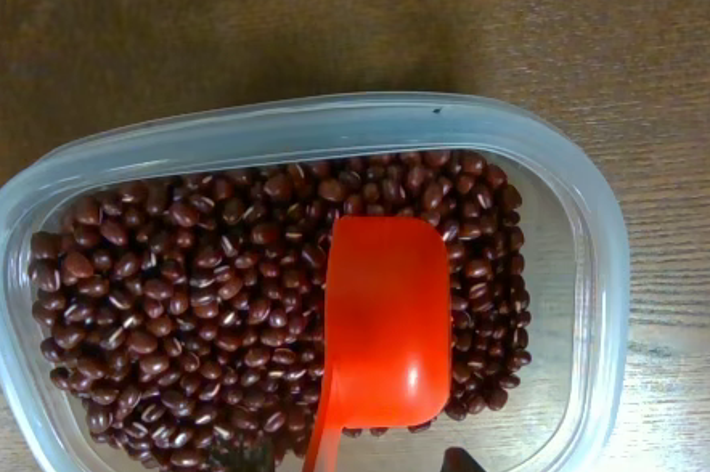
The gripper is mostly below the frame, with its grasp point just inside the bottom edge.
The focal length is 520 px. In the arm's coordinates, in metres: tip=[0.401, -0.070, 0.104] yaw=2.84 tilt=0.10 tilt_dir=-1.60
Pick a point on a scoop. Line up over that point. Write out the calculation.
Scoop: pixel (386, 305)
Where the gripper would land: (365, 382)
Error right in the picture ≈ 0.005 m
Error up in the picture ≈ 0.017 m
Picture right, in the arm's axes = (cos(yaw), sin(yaw)) = (cos(2.84), sin(2.84)) = (-0.955, 0.297)
Picture up, in the arm's axes = (-sin(yaw), cos(yaw)) = (-0.297, -0.955)
Move = error right × picture right + error up × picture up = 0.005 × (-0.955, 0.297) + 0.017 × (-0.297, -0.955) = (-0.010, -0.015) m
New position = tip + move = (0.401, -0.070) + (-0.010, -0.015) = (0.391, -0.085) m
Length of the move = √((-0.010)² + (-0.015)²) = 0.018 m
Lined up to begin with (within 0.02 m)? 0.018 < 0.02, so yes
